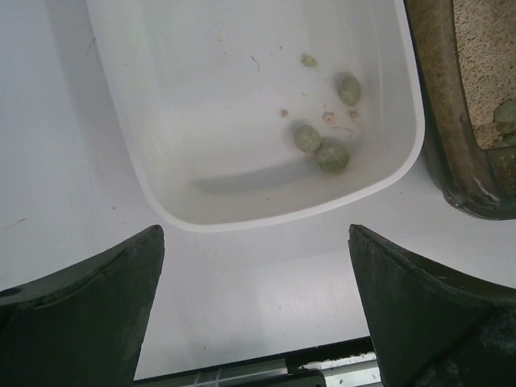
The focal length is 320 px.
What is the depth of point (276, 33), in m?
0.360
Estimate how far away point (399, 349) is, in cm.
9.7
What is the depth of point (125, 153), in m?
0.367
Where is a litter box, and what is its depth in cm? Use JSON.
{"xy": [205, 74], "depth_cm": 36.2}
